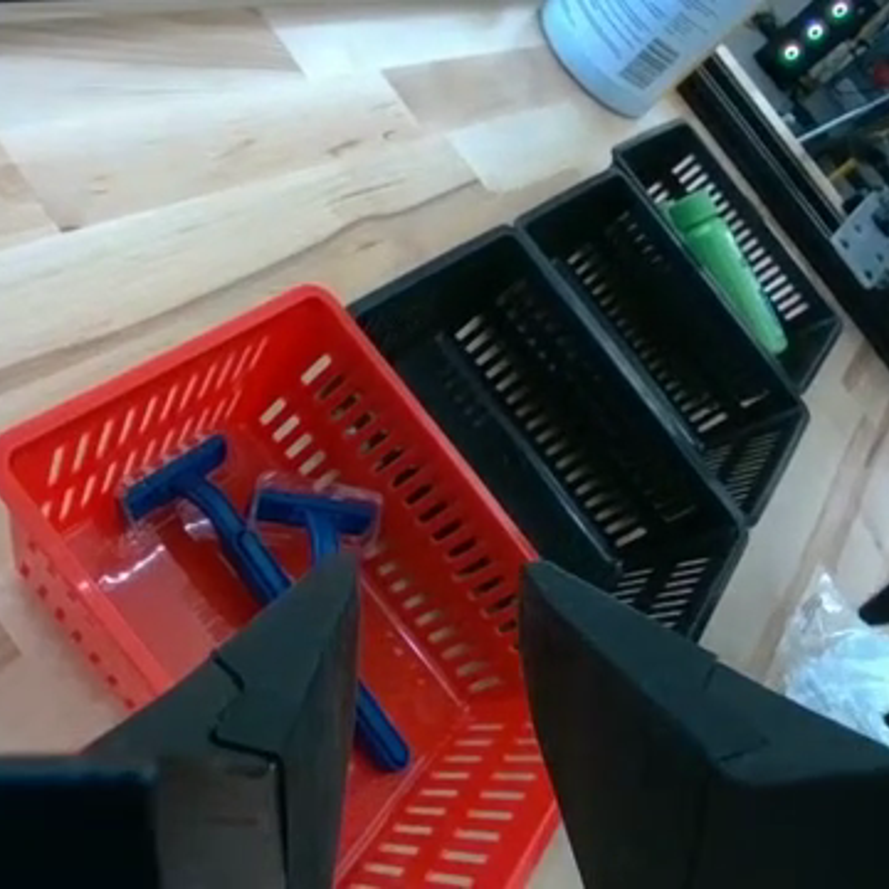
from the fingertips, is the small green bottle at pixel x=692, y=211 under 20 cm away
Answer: nope
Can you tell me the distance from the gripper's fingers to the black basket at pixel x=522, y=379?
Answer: 23.7 cm
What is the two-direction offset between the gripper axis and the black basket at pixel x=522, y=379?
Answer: right by 5.4 cm, down by 2.9 cm
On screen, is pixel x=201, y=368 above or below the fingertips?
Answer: above
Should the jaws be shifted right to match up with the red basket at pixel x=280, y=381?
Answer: nope
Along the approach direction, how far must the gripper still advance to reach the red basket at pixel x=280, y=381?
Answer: 14.5 cm
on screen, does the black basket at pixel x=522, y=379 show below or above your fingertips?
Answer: above
